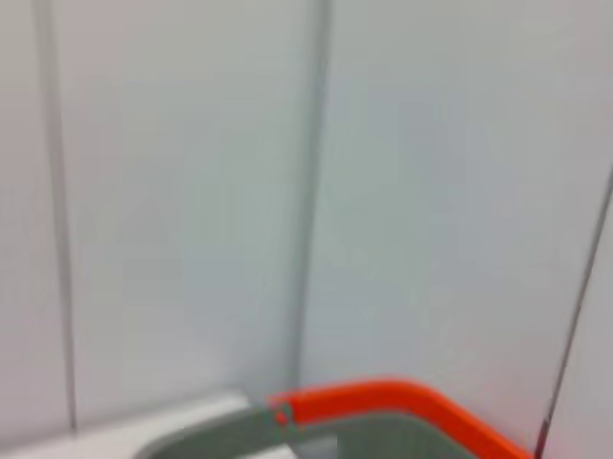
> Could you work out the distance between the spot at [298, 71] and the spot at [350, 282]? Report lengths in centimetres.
25.1cm
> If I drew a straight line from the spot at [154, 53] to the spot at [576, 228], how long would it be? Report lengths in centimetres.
43.0cm
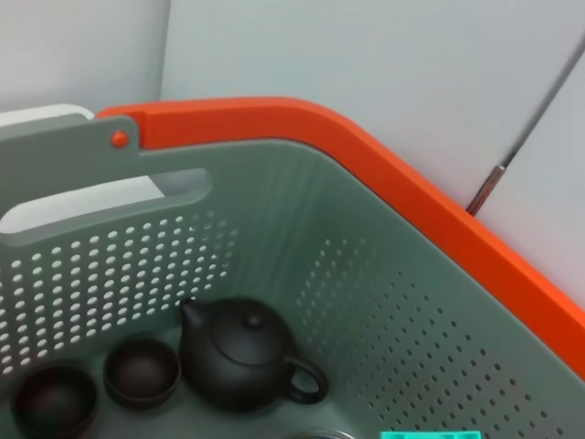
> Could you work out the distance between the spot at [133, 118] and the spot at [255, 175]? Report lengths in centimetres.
8.8cm
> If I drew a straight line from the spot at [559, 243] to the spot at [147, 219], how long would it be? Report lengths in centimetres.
22.1cm
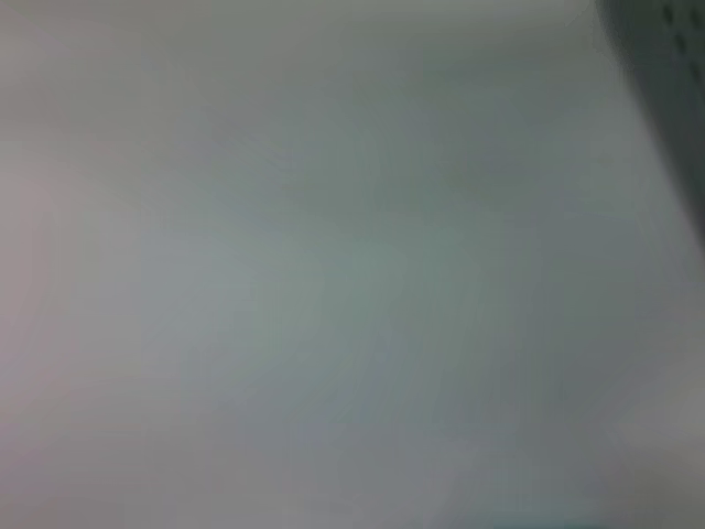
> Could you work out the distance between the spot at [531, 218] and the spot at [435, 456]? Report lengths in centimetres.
8.4cm
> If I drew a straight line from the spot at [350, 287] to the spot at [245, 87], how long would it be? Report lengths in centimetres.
8.6cm
